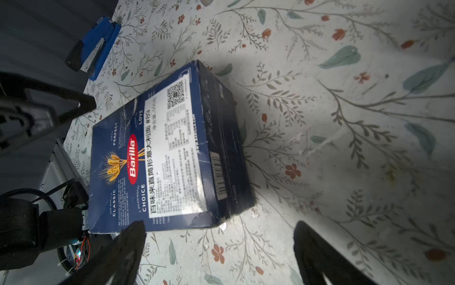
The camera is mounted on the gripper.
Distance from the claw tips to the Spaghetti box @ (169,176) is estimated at 6.7 centimetres.
